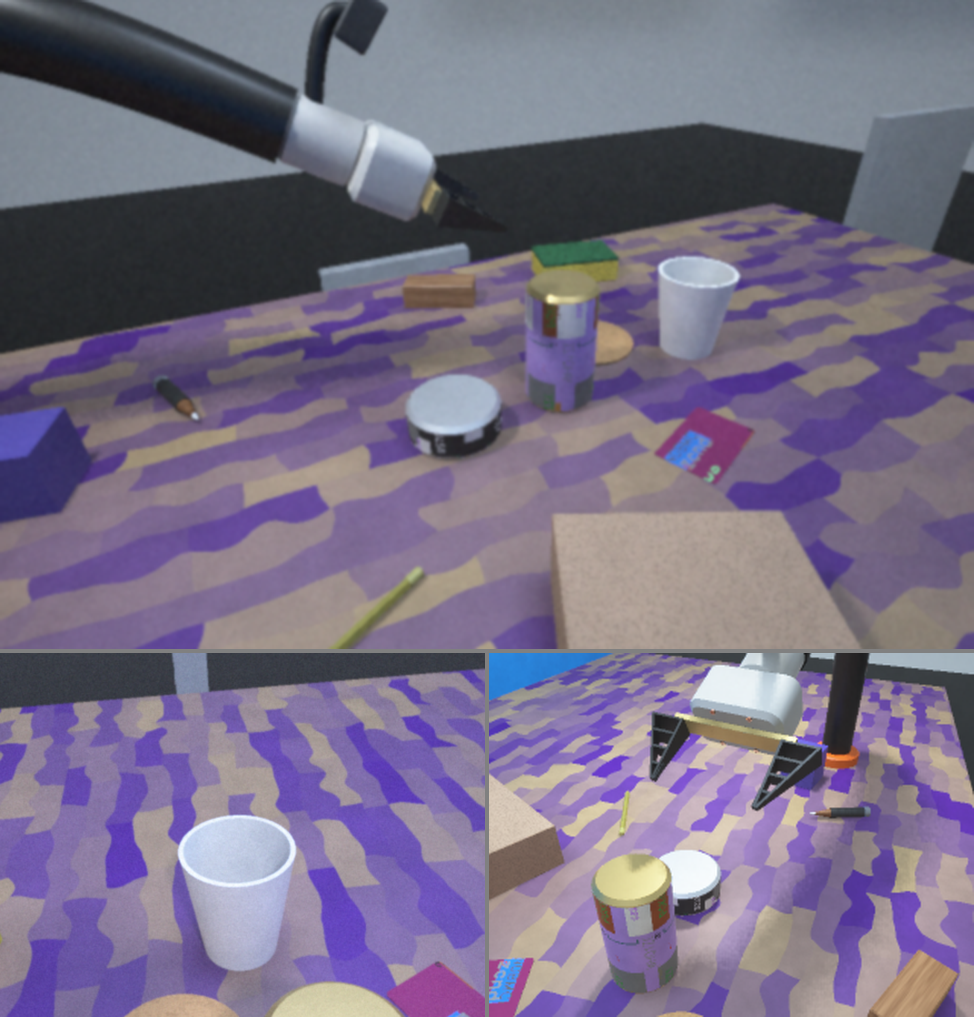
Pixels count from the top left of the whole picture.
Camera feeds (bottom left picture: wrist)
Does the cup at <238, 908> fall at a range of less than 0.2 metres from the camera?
No
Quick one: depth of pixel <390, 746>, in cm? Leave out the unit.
69.2
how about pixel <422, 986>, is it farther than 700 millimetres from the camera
No
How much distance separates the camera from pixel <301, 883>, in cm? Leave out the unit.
48.8
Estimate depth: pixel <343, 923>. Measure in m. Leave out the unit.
0.448
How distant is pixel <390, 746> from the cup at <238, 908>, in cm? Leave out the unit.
40.7
